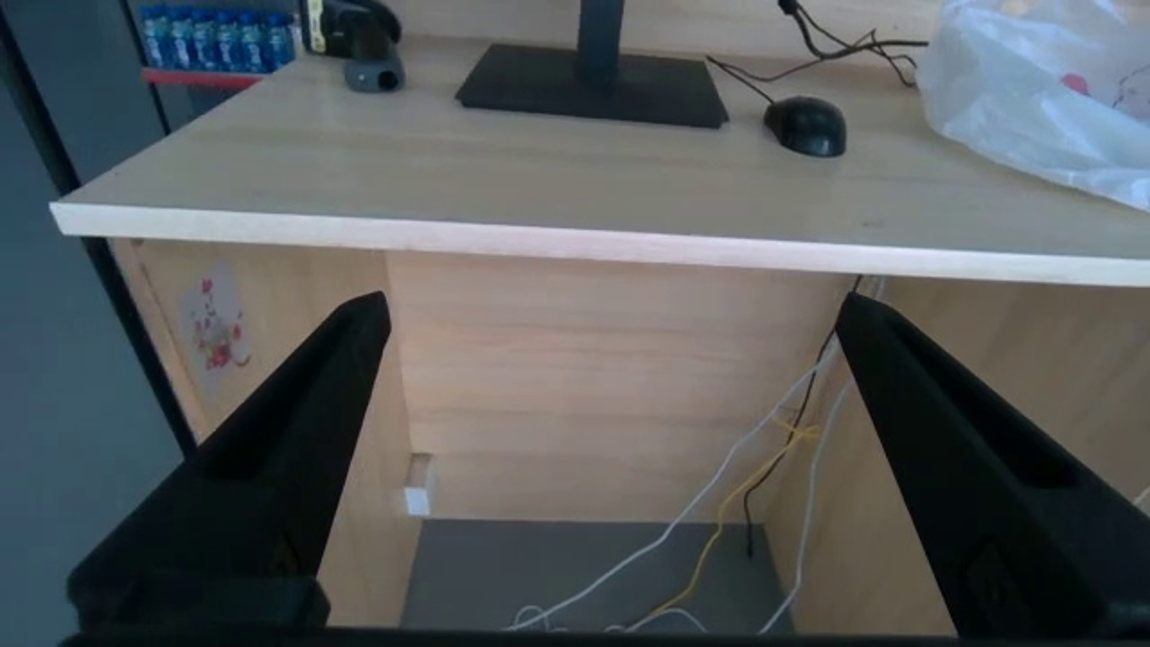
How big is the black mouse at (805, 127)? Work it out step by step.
True size ≈ 6.0 cm
Edges: (768, 127), (845, 127)
Size in the image = 845 - 768 = 77 px
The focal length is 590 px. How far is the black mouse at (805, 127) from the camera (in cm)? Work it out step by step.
Depth = focal length × true size / size in the image = 590 × 6.0 / 77 = 46.0 cm
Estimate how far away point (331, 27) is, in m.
0.562
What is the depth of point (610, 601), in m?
1.133
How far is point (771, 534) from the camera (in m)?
1.206
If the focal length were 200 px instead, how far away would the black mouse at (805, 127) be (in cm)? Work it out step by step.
Depth = focal length × true size / size in the image = 200 × 6.0 / 77 = 15.6 cm
